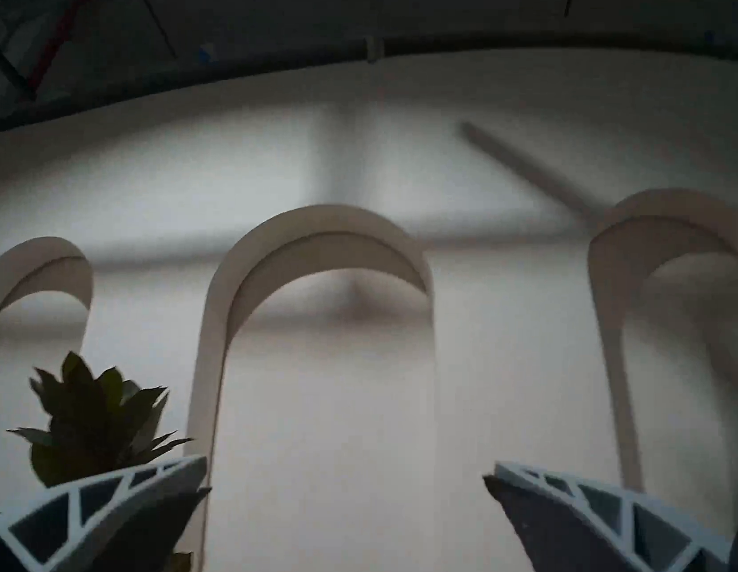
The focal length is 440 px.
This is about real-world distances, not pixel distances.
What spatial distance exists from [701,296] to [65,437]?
7.068 ft

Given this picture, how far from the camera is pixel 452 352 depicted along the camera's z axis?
4.356 ft

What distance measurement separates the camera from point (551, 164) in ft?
5.32

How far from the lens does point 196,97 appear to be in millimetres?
2063

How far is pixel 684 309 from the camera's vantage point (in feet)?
4.93

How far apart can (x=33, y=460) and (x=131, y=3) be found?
9.334ft

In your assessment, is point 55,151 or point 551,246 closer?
point 551,246

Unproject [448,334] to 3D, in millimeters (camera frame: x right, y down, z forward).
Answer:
(250, 147, 1356)

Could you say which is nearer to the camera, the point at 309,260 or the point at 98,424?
the point at 98,424

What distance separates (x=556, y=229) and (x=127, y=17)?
9.561 ft

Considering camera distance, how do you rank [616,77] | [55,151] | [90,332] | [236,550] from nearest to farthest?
[236,550] → [90,332] → [616,77] → [55,151]

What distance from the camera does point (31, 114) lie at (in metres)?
2.20

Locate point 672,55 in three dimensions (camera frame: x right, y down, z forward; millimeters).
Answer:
(1437, -1118, 1901)

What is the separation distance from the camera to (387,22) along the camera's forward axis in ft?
6.50

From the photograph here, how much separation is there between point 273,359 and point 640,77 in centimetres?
197.7

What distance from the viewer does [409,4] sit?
100.41 inches

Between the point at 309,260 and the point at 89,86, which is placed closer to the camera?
the point at 309,260

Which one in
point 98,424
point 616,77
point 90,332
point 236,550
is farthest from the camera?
point 616,77

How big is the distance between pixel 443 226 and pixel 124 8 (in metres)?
2.65

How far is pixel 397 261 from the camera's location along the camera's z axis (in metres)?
1.72

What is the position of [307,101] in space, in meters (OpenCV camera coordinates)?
(-0.268, -0.819, 1.936)

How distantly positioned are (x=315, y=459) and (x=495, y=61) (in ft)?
6.00

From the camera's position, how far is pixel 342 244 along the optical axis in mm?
1787
